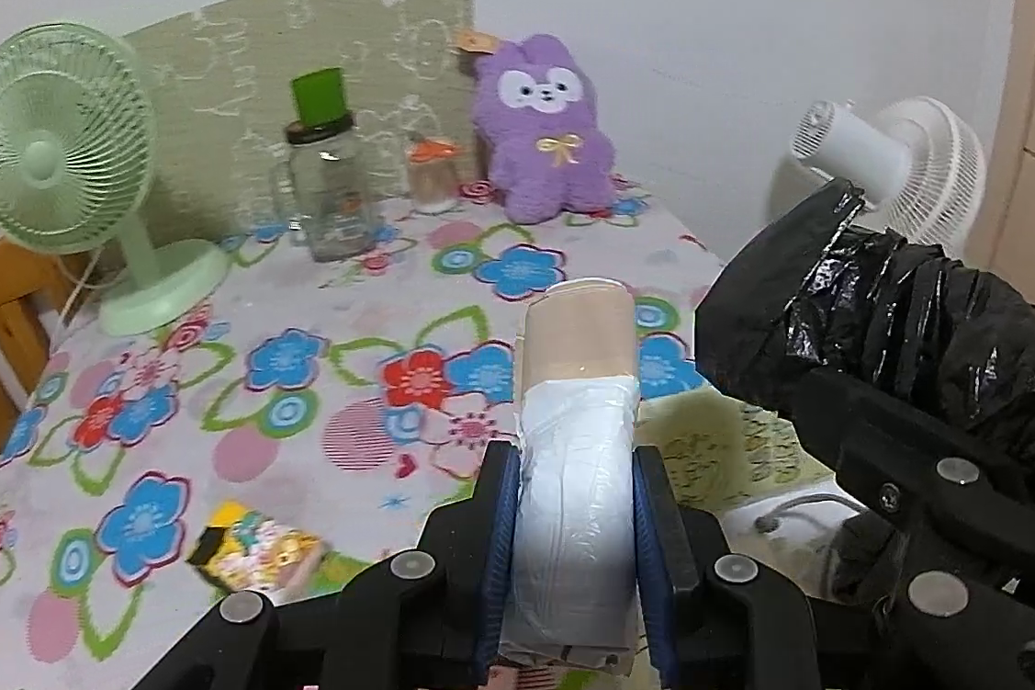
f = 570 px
1. How wide must the gripper open to fit around the purple plush bunny? Tell me briefly.
Looks like 119 mm.
2. How far apart are the white fan at (916, 162) and the purple plush bunny at (533, 104) in real space, point to point? Tell me briefly.
Roughly 507 mm.
3. Which is closer: the small colourful cartoon packet at (241, 552), the purple plush bunny? Tell me briefly.
That would be the small colourful cartoon packet.
